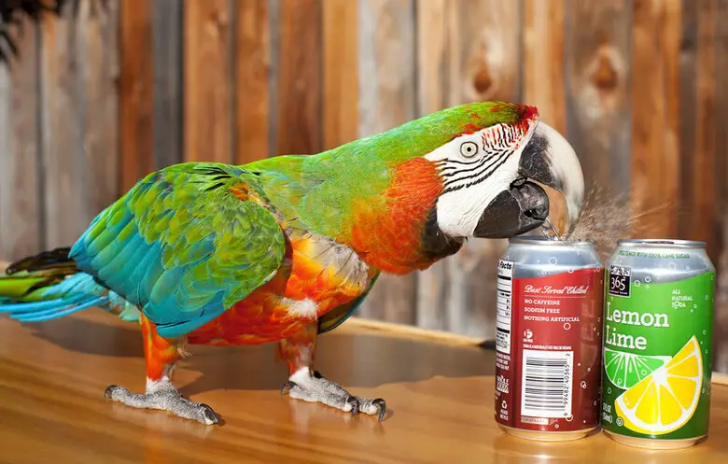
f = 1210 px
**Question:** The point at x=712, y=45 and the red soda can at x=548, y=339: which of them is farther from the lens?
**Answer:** When the point at x=712, y=45 and the red soda can at x=548, y=339 are compared by camera distance, the farther is the point at x=712, y=45.

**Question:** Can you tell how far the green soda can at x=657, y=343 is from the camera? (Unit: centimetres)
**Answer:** Relative to the camera, the green soda can at x=657, y=343 sits at a depth of 71.0 cm.

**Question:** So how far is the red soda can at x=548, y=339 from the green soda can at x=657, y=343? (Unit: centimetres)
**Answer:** As the crow flies, the red soda can at x=548, y=339 to the green soda can at x=657, y=343 is 6.4 cm.

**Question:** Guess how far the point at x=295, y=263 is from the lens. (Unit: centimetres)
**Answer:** The estimated depth of the point at x=295, y=263 from the camera is 80.2 cm.

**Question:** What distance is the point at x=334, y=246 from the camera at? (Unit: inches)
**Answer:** From where the picture was taken, the point at x=334, y=246 is about 31.5 in away.

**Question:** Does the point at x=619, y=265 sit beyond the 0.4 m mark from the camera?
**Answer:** yes

